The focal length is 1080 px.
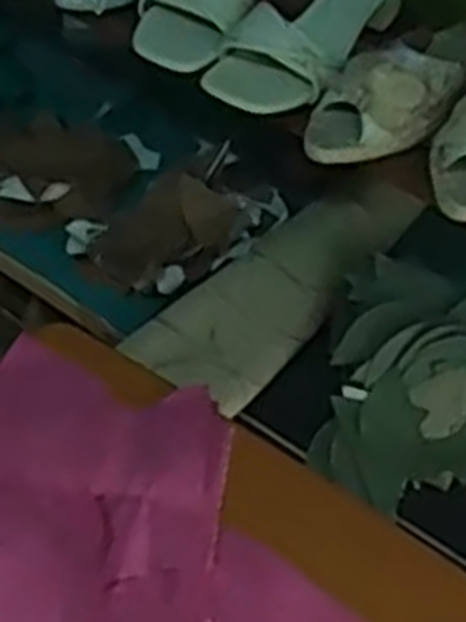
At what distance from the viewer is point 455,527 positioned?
94.5 cm

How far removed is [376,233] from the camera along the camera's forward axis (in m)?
1.09

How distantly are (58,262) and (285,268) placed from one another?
24.6cm

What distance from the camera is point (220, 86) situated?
36.11 inches

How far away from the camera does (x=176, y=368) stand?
0.97 metres

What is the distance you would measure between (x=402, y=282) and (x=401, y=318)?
3.5 cm

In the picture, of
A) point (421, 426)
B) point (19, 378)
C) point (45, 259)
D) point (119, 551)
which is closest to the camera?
point (119, 551)

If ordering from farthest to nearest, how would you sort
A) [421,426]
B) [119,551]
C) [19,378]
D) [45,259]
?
[45,259], [421,426], [19,378], [119,551]

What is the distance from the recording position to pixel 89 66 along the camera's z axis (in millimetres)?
1280

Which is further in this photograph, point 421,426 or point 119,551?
point 421,426

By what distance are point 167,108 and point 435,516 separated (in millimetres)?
559

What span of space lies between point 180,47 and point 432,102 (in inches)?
8.85

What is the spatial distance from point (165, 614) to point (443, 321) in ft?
1.27

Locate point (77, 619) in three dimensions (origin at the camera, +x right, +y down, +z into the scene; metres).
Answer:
(-0.110, 0.217, 0.759)

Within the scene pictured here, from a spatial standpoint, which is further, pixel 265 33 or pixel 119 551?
pixel 265 33

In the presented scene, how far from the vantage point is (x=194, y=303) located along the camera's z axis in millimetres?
1023

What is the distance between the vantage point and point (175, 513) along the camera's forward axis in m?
0.81

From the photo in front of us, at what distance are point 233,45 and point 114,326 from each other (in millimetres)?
309

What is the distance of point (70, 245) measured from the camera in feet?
3.65

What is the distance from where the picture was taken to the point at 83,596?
0.77 meters

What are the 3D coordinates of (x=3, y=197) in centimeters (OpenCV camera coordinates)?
(-24.3, -12.1, 113.0)

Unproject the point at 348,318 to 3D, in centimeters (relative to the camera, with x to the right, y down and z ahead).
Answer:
(10.7, 0.7, 101.9)
